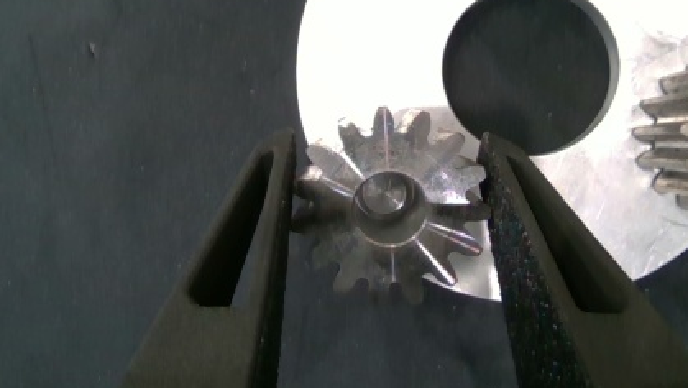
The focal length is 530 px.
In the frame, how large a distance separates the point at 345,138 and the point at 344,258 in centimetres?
2.5

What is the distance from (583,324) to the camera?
0.250ft

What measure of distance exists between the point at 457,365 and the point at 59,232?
0.138 metres

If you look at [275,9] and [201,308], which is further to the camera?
[275,9]

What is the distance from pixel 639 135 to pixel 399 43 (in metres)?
0.074

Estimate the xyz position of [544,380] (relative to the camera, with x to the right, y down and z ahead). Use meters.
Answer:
(0.032, 0.030, 0.086)

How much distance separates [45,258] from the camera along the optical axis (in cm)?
18.0

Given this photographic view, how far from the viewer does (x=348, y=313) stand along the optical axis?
0.174 metres

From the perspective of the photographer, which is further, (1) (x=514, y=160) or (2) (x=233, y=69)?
(2) (x=233, y=69)

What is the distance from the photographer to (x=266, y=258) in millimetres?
85

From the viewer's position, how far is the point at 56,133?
6.92 inches

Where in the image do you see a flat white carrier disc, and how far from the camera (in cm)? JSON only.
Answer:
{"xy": [375, 18], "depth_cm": 15.6}

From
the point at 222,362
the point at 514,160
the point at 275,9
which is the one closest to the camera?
the point at 222,362

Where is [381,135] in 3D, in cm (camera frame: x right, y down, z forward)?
(0.8, -1.2, 10.9)

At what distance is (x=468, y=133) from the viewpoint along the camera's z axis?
0.515ft

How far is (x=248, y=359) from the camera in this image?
7.0cm

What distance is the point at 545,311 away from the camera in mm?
85

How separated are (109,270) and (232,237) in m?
0.106
